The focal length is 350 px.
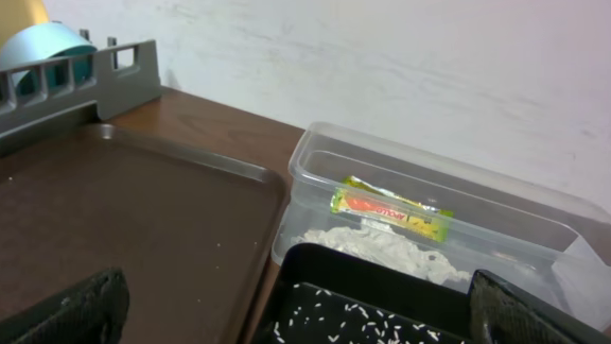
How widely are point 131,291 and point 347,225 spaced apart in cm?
19.1

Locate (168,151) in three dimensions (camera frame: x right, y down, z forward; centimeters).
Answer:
(-18.3, -2.7, 45.2)

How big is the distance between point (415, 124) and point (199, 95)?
39.9 cm

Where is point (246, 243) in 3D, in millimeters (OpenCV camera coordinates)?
(-59, 72, 342)

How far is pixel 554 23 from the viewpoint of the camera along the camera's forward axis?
19.11 inches

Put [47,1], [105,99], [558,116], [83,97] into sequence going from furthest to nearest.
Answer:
1. [47,1]
2. [558,116]
3. [105,99]
4. [83,97]

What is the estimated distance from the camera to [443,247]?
31.3 centimetres

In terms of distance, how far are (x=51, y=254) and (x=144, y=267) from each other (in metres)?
0.08

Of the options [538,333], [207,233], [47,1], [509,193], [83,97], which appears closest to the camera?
[538,333]

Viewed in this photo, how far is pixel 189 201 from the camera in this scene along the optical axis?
14.87 inches

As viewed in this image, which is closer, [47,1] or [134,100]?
[134,100]

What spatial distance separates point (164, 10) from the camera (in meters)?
0.60

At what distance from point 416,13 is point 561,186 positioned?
0.37 m

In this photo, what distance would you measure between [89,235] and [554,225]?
0.48 metres

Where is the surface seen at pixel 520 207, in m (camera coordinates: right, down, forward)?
(0.242, 0.040, 0.394)

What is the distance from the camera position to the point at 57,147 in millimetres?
402

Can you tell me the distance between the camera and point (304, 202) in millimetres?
310

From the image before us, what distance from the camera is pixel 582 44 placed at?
488 millimetres

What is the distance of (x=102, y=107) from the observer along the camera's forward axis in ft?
1.57

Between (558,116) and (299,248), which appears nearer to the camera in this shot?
(299,248)

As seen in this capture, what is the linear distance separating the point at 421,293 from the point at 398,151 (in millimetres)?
164

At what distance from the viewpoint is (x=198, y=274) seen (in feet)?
0.97

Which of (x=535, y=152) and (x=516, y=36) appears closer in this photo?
(x=516, y=36)
